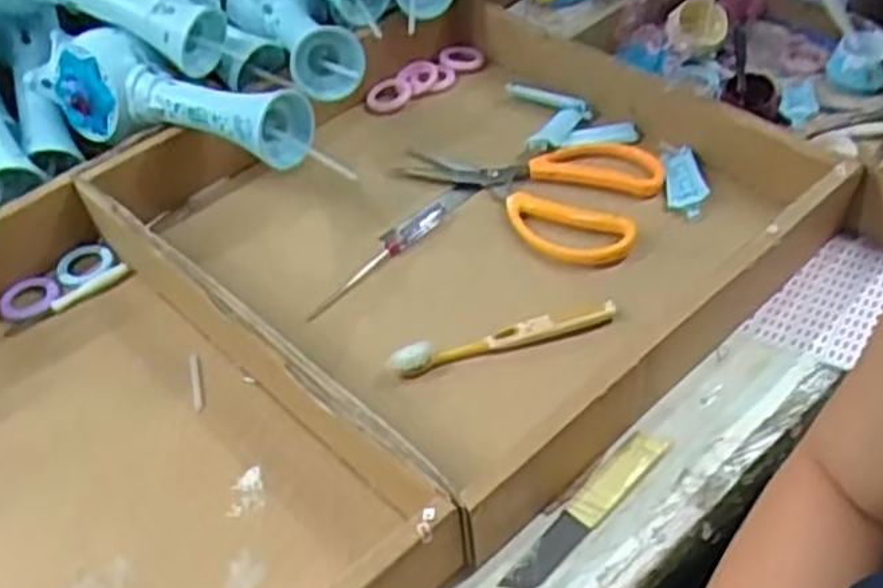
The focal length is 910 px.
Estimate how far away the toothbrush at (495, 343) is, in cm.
53.6
